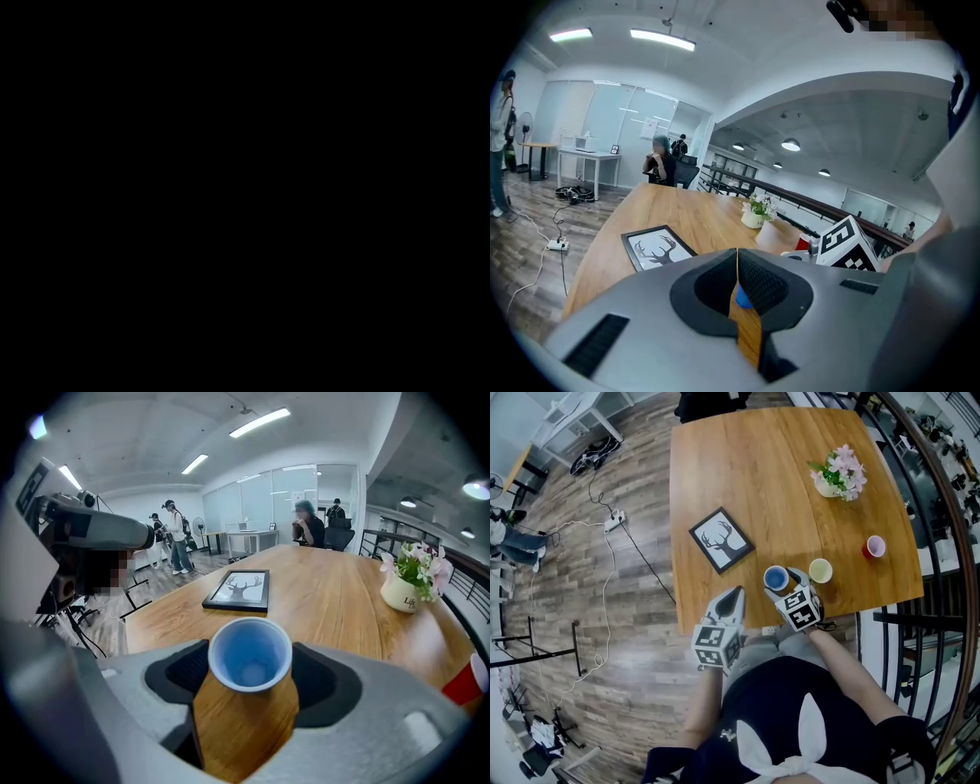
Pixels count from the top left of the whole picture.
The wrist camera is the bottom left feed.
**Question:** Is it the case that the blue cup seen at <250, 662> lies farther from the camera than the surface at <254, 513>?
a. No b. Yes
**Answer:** a

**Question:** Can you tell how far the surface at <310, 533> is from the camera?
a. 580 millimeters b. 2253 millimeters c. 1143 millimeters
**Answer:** c

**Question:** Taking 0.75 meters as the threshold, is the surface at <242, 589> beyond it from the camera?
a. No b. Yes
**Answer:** a

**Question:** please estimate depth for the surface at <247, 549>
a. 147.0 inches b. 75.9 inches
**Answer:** a

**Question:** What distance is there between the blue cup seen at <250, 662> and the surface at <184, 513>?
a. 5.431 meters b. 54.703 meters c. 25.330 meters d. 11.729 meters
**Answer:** a

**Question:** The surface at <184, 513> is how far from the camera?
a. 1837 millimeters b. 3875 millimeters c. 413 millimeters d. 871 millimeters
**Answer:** b

